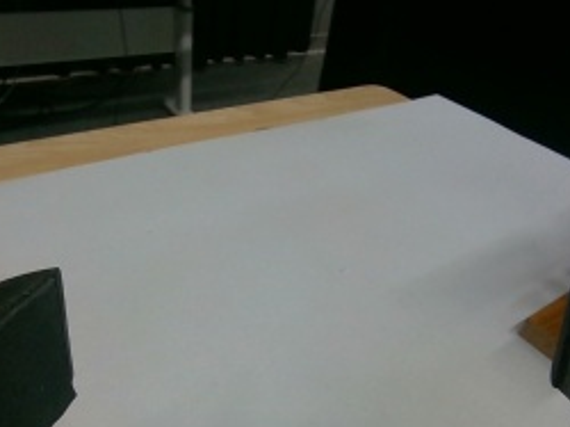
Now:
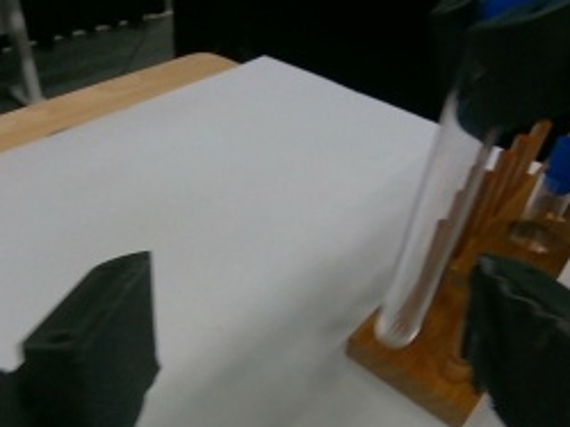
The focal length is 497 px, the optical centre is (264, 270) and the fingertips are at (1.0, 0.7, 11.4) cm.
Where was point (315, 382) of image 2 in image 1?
[485, 357]
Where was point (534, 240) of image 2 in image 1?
out of view
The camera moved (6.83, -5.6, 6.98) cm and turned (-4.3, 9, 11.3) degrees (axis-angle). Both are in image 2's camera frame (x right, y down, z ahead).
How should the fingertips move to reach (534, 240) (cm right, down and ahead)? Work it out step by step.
Match in image 1: out of view, so can't triangulate
Depth by eye ≈ 21.2 cm
Right of the camera = (x - centre x) · depth / focal length = (534 - 264) · 21.2 / 497 = 11.5 cm
Down from the camera = (y - centre y) · depth / focal length = (240 - 270) · 21.2 / 497 = -1.3 cm
Offset = (right, down, depth) - fingertips = (11.5, -1.3, 21.2) - (1.0, 0.7, 11.4) = (10.5, -2.0, 9.8) cm
If I closed now, would that point be between the fingertips? no
